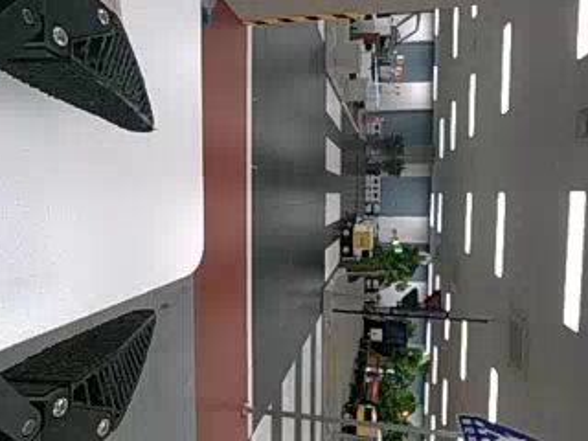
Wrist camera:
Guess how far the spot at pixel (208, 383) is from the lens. 246.6 centimeters
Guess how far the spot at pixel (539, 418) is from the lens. 417.5 centimeters
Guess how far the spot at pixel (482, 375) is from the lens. 663.1 centimeters
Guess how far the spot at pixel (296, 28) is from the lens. 454.1 centimeters
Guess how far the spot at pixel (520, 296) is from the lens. 489.3 centimeters
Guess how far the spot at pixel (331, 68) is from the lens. 678.5 centimeters
